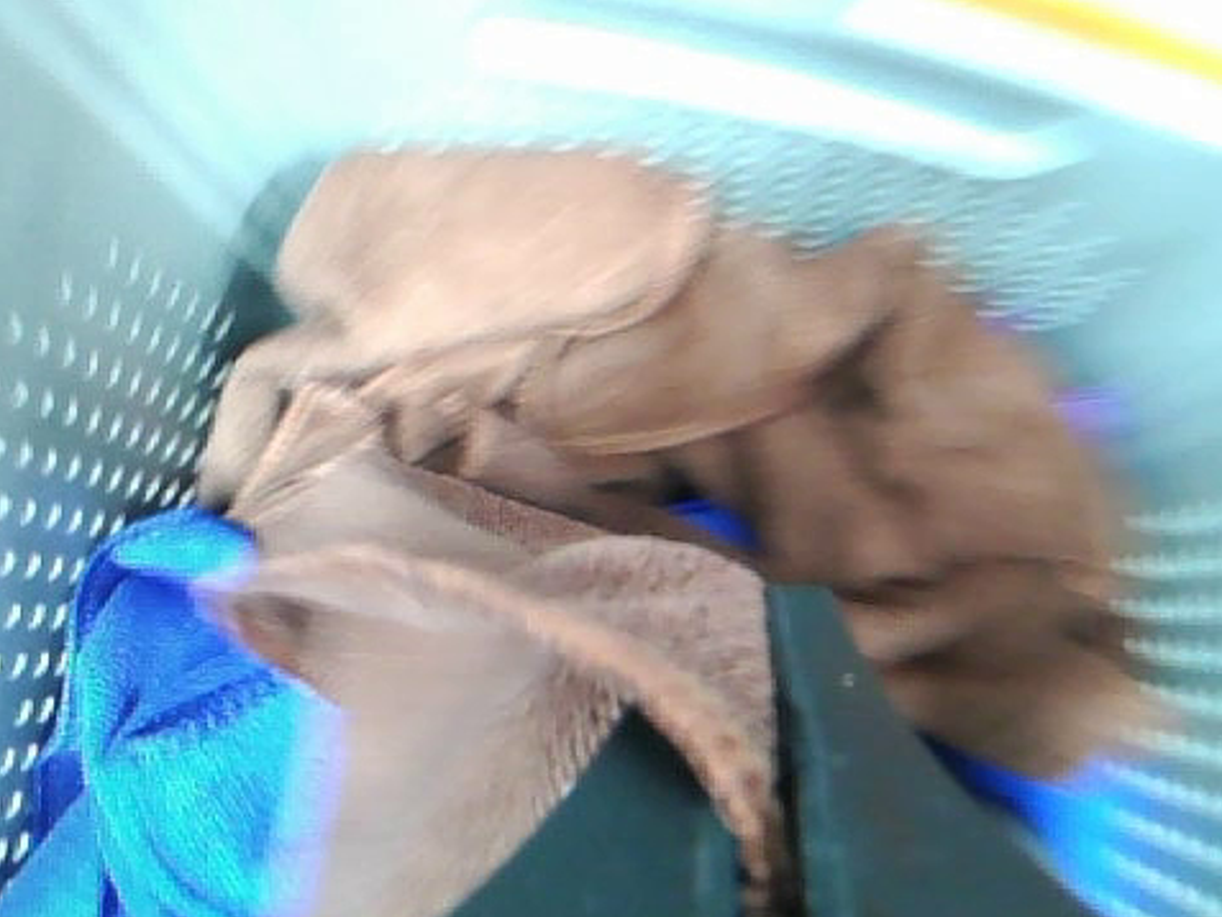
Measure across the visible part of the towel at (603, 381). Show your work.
True size: about 20.4 cm
Edge pixels: (277, 273), (1113, 550)
Apparent size = sqrt((1113 - 277)^2 + (550 - 273)^2) = 881 px
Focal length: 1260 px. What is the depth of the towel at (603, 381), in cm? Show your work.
Distance = focal length * true size / apparent size = 1260 * 20.4 / 881 = 29.2 cm
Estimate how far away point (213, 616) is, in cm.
27.9
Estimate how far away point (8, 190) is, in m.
0.214
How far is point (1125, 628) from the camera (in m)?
0.303
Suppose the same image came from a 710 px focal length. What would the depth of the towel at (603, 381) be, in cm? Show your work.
Distance = focal length * true size / apparent size = 710 * 20.4 / 881 = 16.4 cm
